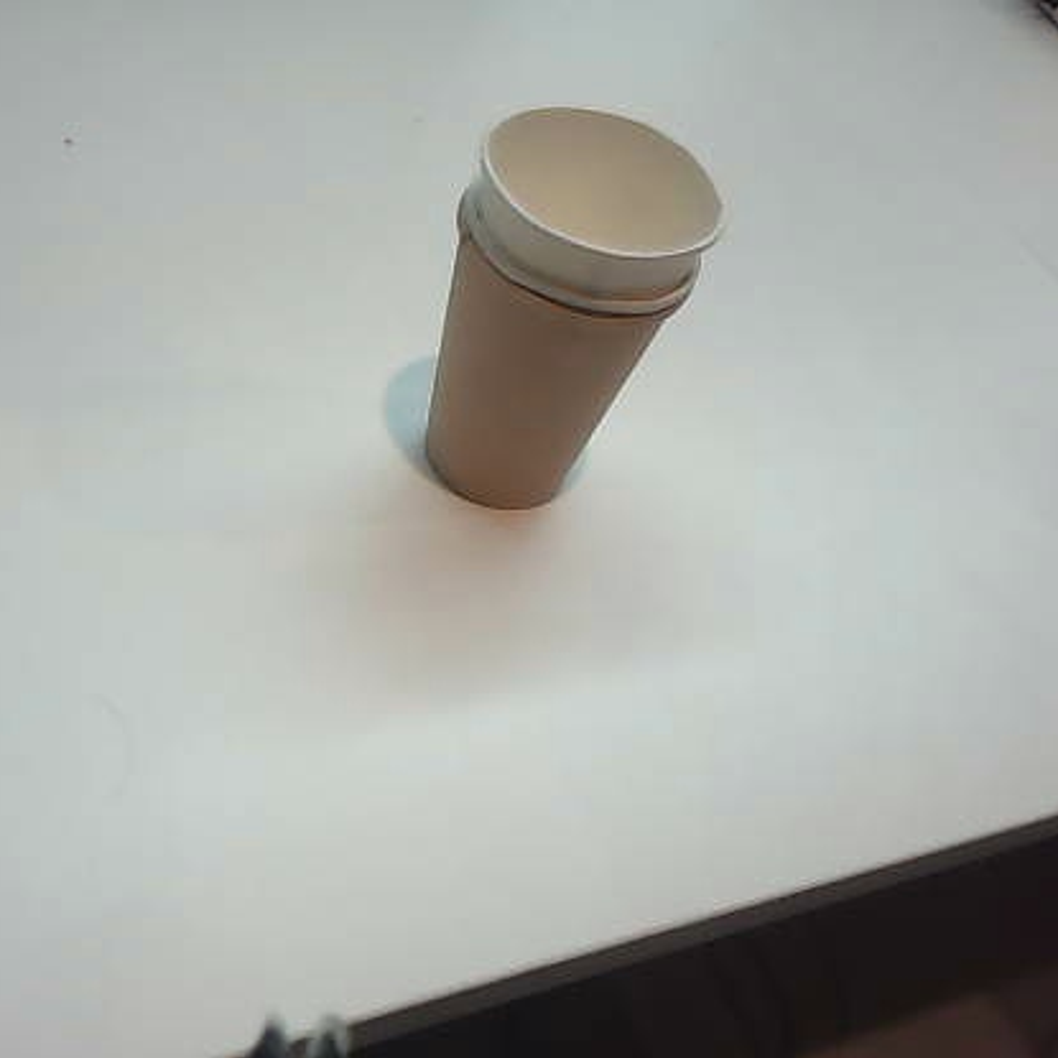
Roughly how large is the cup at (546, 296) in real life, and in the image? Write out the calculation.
Physical size ~ 12.7 cm
Endpoints: (451, 487), (634, 122)
Apparent size = sqrt((634 - 451)**2 + (487 - 122)**2) = 408 px
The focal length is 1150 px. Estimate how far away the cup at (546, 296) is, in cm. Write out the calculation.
Depth = focal length * physical size / apparent size = 1150 * 12.7 / 408 = 35.8 cm
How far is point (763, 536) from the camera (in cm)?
42.5
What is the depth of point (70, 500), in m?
0.368
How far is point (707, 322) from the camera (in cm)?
49.8
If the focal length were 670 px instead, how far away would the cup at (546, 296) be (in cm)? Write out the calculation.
Depth = focal length * physical size / apparent size = 670 * 12.7 / 408 = 20.9 cm
